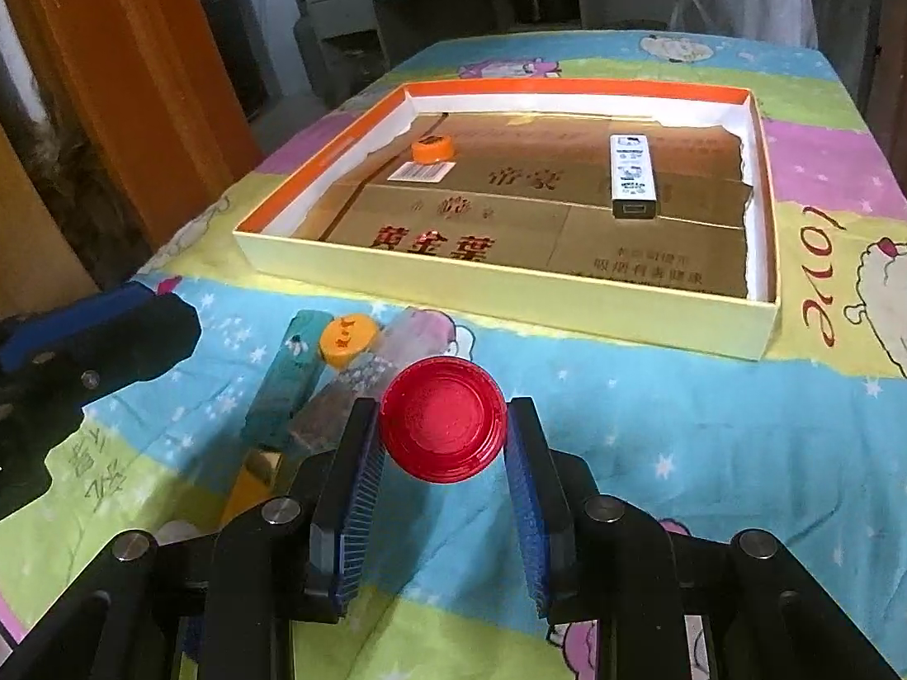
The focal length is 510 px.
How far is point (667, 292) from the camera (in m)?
0.18
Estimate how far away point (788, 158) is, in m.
0.29
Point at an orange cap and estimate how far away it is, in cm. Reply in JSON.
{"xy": [347, 337], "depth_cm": 23.9}
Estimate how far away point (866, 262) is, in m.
0.21
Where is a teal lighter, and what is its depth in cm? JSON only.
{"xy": [284, 380], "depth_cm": 22.9}
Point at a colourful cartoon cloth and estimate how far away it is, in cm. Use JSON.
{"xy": [705, 434], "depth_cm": 17.0}
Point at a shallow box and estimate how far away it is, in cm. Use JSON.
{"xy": [515, 285], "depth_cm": 22.0}
